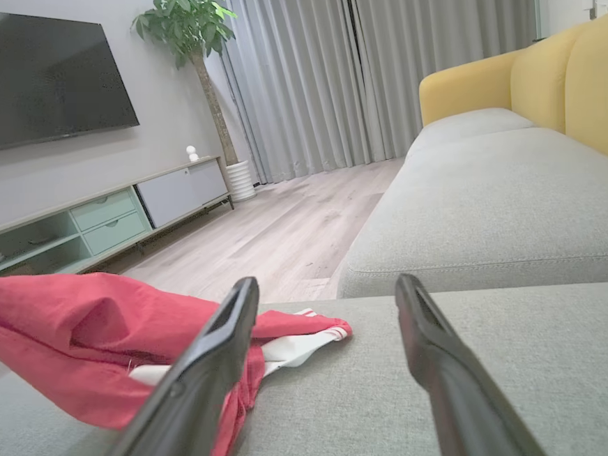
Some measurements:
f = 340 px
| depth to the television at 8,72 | 78.9 inches |
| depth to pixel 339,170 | 145.9 inches |
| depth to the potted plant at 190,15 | 119.2 inches |
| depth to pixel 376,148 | 141.8 inches |
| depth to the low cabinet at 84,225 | 78.6 inches |
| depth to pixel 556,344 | 9.4 inches |
